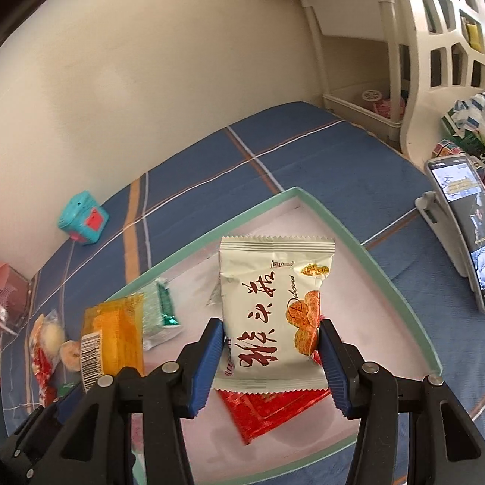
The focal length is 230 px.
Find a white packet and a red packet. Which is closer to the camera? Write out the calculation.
White packet: at (275, 299), depth ≈ 11.2 cm
Red packet: at (275, 410), depth ≈ 15.1 cm
Depths: 11.2 < 15.1
Closer: white packet
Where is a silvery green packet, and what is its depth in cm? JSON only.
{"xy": [159, 317], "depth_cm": 20.1}
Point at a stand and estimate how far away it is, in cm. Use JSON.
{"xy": [444, 231], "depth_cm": 19.5}
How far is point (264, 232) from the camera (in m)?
0.25
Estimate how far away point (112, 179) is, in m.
0.39
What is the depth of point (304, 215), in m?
0.25
